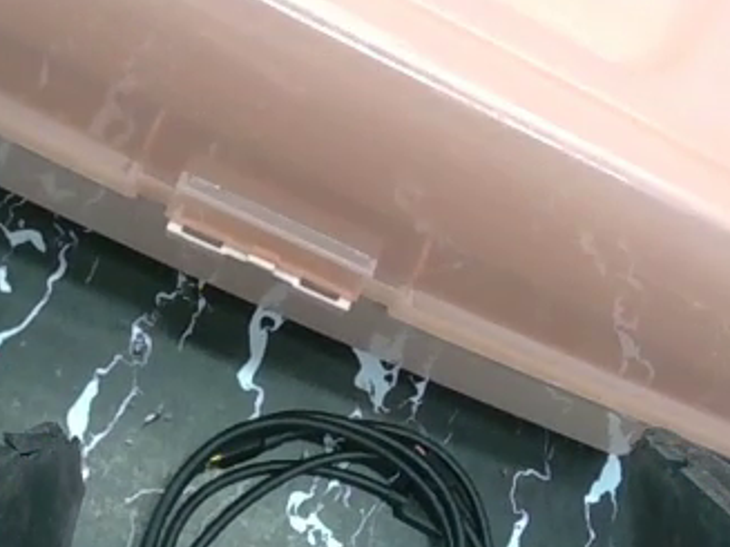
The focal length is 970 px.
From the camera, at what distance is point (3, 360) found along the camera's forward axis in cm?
40.0

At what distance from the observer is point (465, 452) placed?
0.44 meters

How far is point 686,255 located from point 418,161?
80 mm

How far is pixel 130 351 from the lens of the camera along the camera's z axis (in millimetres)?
415

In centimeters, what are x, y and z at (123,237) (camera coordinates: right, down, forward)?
(-9.9, -1.4, 40.4)

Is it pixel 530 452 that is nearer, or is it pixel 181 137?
pixel 181 137

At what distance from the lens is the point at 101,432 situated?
15.80 inches

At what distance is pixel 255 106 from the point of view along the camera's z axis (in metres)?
0.27

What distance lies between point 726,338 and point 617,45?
0.10m

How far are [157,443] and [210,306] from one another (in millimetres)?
64

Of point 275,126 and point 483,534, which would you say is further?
point 483,534

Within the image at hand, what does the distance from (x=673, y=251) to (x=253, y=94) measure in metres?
0.12

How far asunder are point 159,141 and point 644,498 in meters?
0.21

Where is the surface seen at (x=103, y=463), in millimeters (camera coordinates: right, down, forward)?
(-107, 78, 398)

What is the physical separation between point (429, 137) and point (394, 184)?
0.086 feet

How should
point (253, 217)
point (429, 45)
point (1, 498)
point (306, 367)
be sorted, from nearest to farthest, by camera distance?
point (1, 498)
point (429, 45)
point (253, 217)
point (306, 367)

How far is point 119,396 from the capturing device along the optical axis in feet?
1.34

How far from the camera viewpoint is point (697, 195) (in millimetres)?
259

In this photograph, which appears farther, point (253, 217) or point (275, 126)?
point (253, 217)

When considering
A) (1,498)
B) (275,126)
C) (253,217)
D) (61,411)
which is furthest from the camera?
(61,411)

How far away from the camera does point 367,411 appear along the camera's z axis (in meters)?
0.43

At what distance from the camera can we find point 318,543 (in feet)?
1.35

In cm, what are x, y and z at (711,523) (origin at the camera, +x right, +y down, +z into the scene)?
(3.8, 2.8, 10.4)
